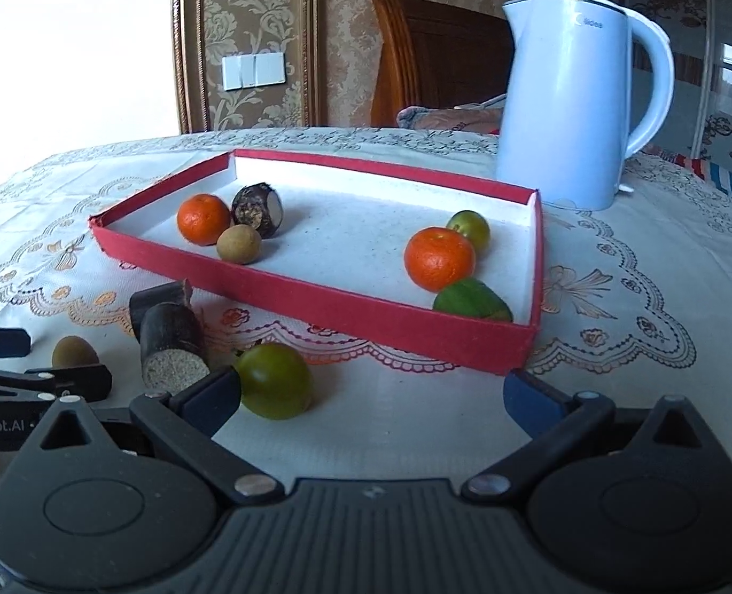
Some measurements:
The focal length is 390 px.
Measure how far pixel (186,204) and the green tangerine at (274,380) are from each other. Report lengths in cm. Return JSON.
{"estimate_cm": 19.2}

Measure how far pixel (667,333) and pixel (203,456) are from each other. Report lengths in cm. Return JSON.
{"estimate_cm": 26.8}

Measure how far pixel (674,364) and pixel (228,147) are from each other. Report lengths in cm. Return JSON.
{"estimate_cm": 59.1}

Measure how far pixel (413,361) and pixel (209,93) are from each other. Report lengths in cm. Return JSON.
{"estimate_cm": 95.0}

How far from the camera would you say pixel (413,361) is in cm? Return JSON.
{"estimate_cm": 20.1}

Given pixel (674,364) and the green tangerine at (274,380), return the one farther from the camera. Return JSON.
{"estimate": "pixel (674,364)"}

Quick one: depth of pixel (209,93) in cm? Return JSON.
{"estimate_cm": 85.6}

